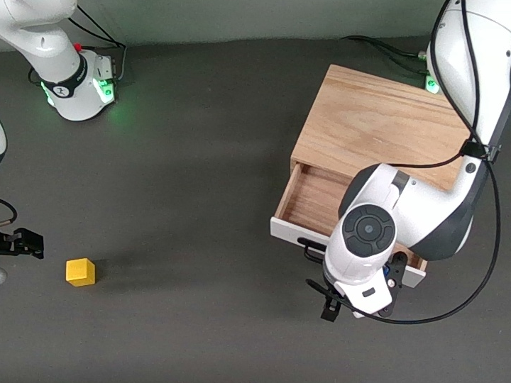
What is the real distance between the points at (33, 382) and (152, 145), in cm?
64.6
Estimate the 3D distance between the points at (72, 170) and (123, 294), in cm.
37.9
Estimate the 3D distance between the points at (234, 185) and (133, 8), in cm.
57.0
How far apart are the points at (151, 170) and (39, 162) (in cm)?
30.4
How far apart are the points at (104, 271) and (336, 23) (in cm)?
92.7
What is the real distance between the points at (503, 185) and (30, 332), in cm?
118.3
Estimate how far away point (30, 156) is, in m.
1.234
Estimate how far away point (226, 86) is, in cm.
127.2
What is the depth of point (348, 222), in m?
0.601
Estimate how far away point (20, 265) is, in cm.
112.4
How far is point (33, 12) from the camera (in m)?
0.947
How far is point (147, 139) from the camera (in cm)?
123.8
